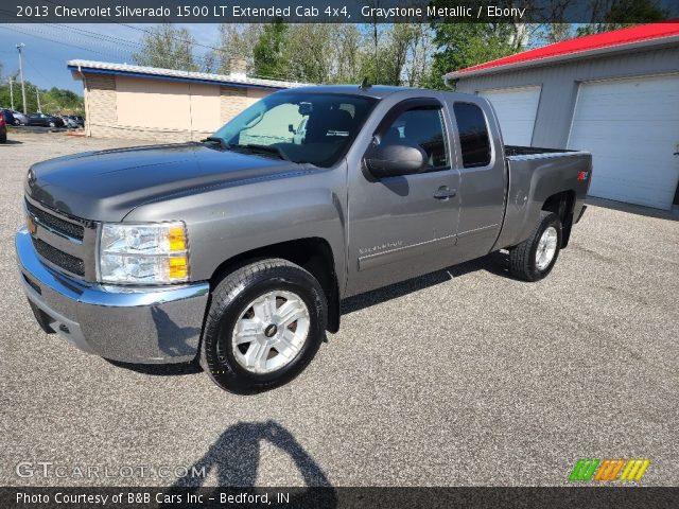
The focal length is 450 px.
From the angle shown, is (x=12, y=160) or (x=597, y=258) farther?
(x=12, y=160)

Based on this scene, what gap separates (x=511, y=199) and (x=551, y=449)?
2.45m

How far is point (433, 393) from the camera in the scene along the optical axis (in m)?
2.87

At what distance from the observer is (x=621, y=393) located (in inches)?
118

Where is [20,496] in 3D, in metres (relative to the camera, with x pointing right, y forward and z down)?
(-1.40, 2.00, 1.07)

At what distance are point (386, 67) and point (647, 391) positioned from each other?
42.0 metres

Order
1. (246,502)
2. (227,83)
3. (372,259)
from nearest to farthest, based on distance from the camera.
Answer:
1. (246,502)
2. (372,259)
3. (227,83)

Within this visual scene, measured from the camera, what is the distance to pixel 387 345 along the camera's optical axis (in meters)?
3.44

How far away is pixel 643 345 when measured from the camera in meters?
3.73

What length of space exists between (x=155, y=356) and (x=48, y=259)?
91 centimetres

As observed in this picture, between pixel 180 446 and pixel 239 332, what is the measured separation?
26.0 inches

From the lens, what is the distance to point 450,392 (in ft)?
9.50

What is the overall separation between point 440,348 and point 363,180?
4.68 ft

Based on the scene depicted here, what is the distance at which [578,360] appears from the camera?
3.41 meters

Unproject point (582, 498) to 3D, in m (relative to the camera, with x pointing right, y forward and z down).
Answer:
(1.16, 2.16, 1.17)

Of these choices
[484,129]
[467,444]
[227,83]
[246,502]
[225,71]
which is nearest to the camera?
[246,502]

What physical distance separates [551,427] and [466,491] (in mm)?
793

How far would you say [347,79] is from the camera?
143ft

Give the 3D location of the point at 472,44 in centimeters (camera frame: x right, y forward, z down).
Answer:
(761, 2589, -1204)

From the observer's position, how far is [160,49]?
50.1 m

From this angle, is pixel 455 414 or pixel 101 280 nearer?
pixel 101 280

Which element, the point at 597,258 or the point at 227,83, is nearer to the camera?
the point at 597,258

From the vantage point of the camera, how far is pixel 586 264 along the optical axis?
587 centimetres
